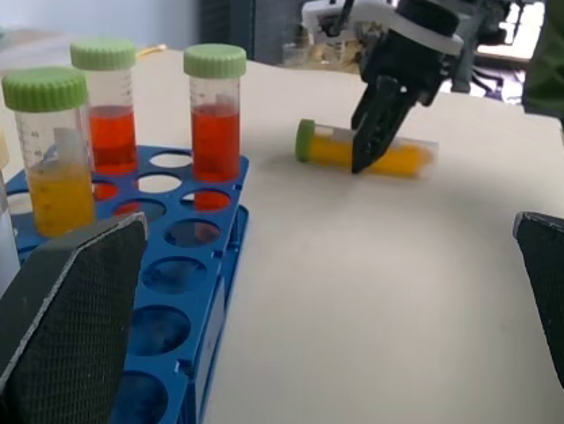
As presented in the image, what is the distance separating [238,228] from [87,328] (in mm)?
271

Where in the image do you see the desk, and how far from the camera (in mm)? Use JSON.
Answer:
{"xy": [390, 306], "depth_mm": 292}

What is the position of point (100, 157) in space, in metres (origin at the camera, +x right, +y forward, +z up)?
(-0.107, 0.315, 0.032)

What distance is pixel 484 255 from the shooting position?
0.344m

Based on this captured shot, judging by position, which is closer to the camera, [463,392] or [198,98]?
[463,392]

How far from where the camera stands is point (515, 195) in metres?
0.424

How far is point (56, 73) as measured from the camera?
23.2 centimetres

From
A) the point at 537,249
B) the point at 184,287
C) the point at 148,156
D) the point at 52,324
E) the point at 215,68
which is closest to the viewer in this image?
the point at 52,324

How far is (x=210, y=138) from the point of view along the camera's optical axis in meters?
0.307

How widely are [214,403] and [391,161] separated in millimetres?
267

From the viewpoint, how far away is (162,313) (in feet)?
0.700

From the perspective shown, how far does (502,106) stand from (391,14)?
12.54 inches

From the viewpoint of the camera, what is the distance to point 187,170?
0.329 metres

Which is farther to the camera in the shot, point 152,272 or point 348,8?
point 348,8

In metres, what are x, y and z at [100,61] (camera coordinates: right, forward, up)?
(-0.098, 0.284, 0.081)

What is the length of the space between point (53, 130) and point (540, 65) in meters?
0.938

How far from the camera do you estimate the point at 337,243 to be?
0.346 meters

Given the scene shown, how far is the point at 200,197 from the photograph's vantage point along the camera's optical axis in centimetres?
31.1
